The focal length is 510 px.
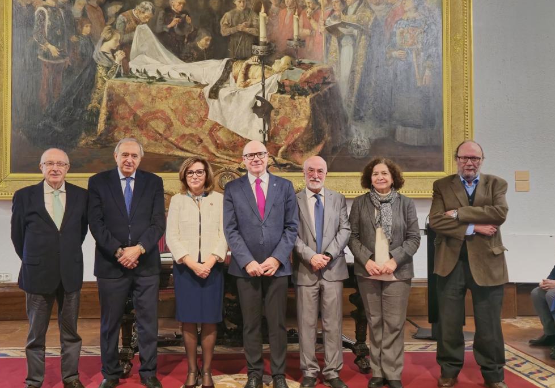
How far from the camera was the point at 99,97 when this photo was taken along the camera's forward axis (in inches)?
245

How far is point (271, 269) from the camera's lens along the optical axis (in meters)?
3.52

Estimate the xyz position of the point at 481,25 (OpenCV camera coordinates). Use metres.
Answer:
(2.64, -2.19, 6.66)

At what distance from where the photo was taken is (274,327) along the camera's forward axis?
3616 millimetres

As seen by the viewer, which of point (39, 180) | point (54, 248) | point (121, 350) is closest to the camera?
point (54, 248)

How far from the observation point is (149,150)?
6.30 metres

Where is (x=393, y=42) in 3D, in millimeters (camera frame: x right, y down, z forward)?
(1497, -1955, 6604)

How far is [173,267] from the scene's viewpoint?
12.0 ft

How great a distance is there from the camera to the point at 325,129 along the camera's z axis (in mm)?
6493

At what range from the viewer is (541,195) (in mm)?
6632

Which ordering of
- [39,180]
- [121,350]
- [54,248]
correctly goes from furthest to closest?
1. [39,180]
2. [121,350]
3. [54,248]

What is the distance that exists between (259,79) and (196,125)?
1.00 m

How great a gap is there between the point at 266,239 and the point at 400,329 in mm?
1172

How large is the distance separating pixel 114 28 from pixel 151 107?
109 cm

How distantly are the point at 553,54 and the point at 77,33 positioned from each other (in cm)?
606

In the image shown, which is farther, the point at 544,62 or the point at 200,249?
the point at 544,62

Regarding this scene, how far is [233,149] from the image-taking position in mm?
6398

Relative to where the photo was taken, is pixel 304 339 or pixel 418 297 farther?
pixel 418 297

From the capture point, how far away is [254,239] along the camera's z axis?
3595mm

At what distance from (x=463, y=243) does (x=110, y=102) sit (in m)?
4.47

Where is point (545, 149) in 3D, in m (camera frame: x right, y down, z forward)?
(3.43, -0.57, 6.65)

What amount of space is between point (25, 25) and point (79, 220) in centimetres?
389

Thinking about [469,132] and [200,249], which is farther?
[469,132]
